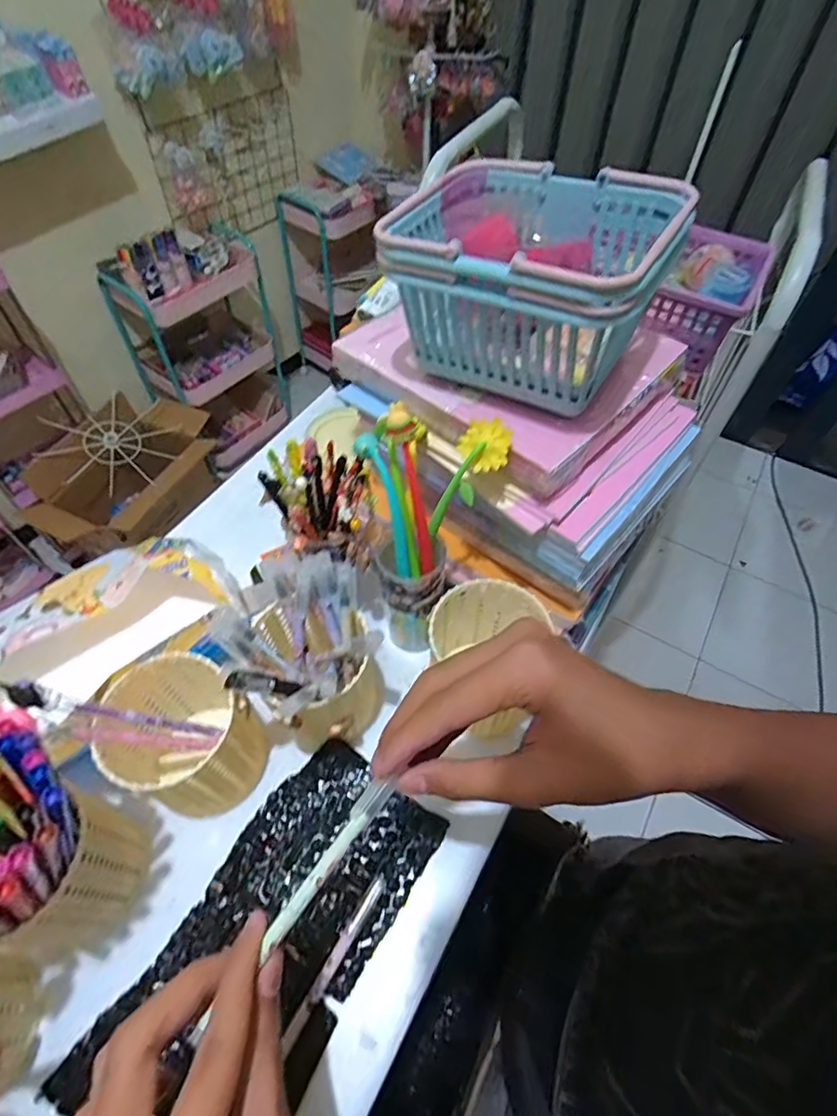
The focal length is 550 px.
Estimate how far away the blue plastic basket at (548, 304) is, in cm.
34.8
